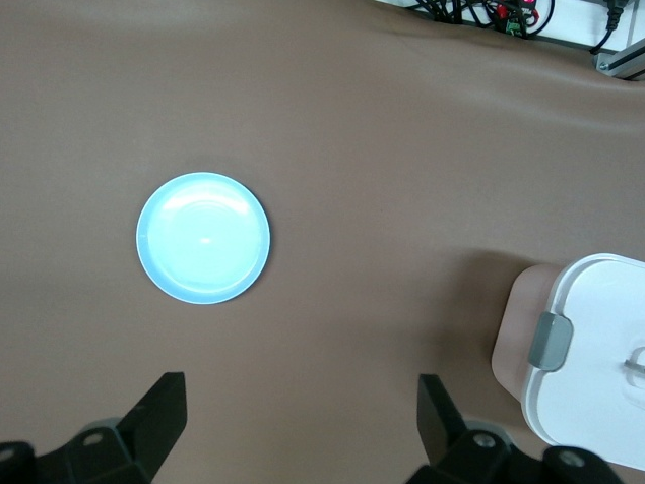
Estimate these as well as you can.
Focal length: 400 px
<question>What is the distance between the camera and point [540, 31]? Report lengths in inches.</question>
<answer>23.8 in.</answer>
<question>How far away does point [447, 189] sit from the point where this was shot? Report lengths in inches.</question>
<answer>23.2 in.</answer>
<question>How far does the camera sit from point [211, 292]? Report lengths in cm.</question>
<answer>56.6 cm.</answer>
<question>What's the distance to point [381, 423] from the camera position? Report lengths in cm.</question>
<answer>59.3 cm.</answer>
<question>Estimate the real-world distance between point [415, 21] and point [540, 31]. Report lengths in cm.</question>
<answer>20.1 cm.</answer>
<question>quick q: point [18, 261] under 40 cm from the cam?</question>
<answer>No.</answer>
